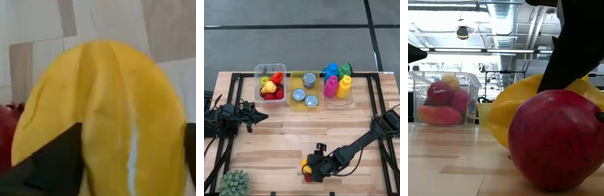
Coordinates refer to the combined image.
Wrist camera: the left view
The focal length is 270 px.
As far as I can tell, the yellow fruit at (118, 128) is 3.8 inches from the camera.
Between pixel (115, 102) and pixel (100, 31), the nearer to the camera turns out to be pixel (115, 102).
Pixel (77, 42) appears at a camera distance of 6.5 inches.
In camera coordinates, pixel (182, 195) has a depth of 4.1 inches.
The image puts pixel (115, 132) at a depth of 3.8 inches.
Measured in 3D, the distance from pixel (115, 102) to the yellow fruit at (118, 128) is 0.4 inches.
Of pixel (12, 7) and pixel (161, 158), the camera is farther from pixel (12, 7).
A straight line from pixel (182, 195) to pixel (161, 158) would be 0.7 inches long.
